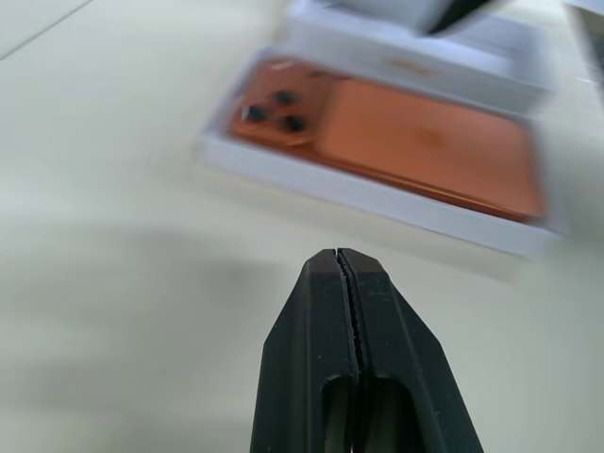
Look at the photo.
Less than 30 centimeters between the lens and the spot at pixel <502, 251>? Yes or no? yes
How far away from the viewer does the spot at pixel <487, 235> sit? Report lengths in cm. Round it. The depth is 18 centimeters.
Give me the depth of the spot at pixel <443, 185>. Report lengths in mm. The depth is 176 millimeters.
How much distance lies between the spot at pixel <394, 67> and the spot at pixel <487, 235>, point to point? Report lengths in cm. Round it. About 14 centimeters, straight-line.
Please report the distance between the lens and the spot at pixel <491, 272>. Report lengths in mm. It's 175 millimeters away.
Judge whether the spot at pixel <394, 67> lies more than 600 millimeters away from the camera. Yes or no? no
